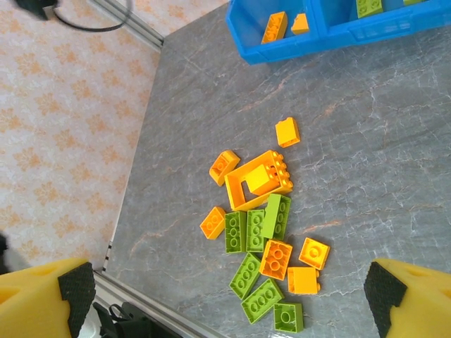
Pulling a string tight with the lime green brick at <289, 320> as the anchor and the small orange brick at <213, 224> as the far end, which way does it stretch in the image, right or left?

Left.

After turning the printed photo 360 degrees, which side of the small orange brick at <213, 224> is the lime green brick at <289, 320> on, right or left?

Right.

